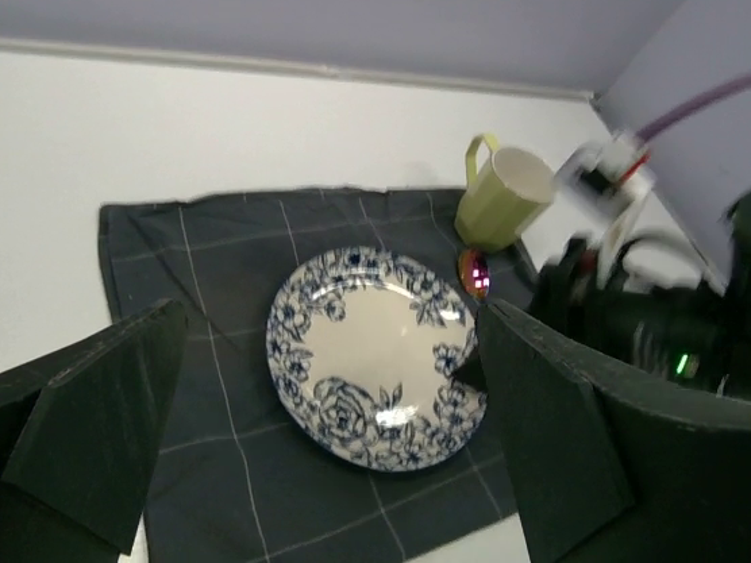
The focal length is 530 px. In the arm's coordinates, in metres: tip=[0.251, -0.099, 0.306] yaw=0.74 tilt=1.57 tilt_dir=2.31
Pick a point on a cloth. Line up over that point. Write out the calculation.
Cloth: pixel (245, 489)
Spot straight below the gripper: (214, 520)
Gap right in the picture ~ 0.019 m
Gap up in the picture ~ 0.022 m
Picture right, in the arm's axes = (cos(yaw), sin(yaw)) = (cos(0.74), sin(0.74)) = (0.738, 0.674)
Picture up, in the arm's axes = (-sin(yaw), cos(yaw)) = (-0.674, 0.738)
Move = gap right * picture right + gap up * picture up = 0.019 * (0.738, 0.674) + 0.022 * (-0.674, 0.738) = (-0.001, 0.029) m
New position = tip + move = (0.251, -0.099) + (-0.001, 0.029) = (0.250, -0.070) m
Distance to move = sqrt((-0.001)**2 + 0.029**2) = 0.029 m
Already lined up (within 0.02 m)? 0.029 >= 0.02, so no
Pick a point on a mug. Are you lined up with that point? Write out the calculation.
Mug: pixel (512, 188)
Spot straight below the gripper: (214, 520)
Gap right in the picture ~ 0.244 m
Gap up in the picture ~ 0.306 m
Picture right, in the arm's axes = (cos(yaw), sin(yaw)) = (cos(0.74), sin(0.74)) = (0.738, 0.674)
Picture up, in the arm's axes = (-sin(yaw), cos(yaw)) = (-0.674, 0.738)
Move = gap right * picture right + gap up * picture up = 0.244 * (0.738, 0.674) + 0.306 * (-0.674, 0.738) = (-0.026, 0.390) m
New position = tip + move = (0.251, -0.099) + (-0.026, 0.390) = (0.225, 0.291) m
Distance to move = sqrt((-0.026)**2 + 0.390**2) = 0.391 m
Lined up (within 0.02 m)? 0.391 >= 0.02, so no
